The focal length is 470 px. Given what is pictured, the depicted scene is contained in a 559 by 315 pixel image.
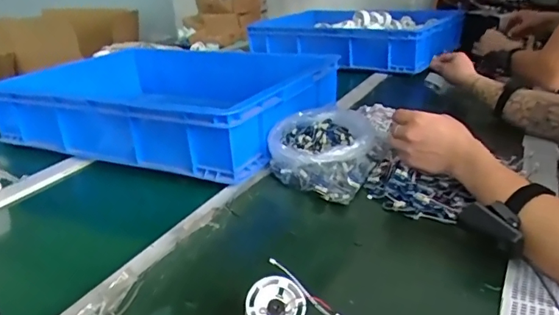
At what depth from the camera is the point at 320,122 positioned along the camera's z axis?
86.4cm

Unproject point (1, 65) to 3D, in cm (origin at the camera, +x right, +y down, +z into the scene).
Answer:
(-140.8, -46.5, 243.5)

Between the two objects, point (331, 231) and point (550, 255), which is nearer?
point (550, 255)

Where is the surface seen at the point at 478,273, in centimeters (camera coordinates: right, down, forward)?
(21.4, 12.4, 50.2)

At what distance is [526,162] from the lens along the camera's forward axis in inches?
30.54

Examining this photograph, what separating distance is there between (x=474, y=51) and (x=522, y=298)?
1.082 m

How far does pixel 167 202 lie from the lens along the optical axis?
823 millimetres

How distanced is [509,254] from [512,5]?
63.51 inches

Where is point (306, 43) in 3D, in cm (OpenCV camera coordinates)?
(8.4, -34.9, 144.0)

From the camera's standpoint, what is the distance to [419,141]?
25.06 inches

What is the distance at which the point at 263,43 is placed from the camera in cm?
153.0

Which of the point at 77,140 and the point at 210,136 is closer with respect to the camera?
the point at 210,136

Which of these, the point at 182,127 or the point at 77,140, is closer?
the point at 182,127

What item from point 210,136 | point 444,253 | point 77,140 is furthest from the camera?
point 77,140

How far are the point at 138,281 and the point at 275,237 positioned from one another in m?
0.178

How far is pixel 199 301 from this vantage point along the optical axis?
49.0cm

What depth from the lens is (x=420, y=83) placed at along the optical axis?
1165 mm

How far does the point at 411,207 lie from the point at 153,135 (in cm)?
42.3

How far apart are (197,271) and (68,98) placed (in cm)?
48.2

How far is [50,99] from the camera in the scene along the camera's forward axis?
2.860ft

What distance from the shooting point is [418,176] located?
0.687 meters

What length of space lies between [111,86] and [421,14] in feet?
3.377

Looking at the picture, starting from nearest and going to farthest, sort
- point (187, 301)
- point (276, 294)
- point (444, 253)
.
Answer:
1. point (276, 294)
2. point (187, 301)
3. point (444, 253)
